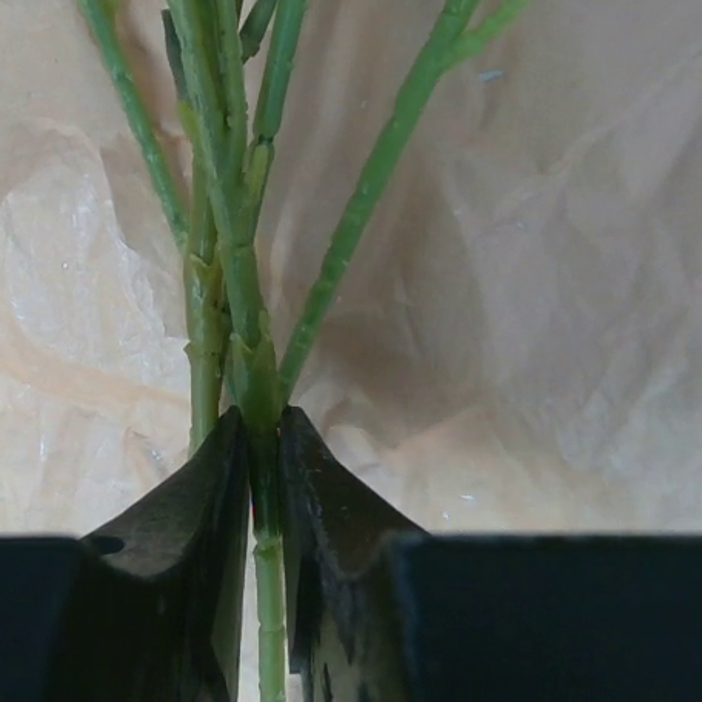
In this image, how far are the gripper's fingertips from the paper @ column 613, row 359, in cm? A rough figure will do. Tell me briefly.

That's about 7 cm.

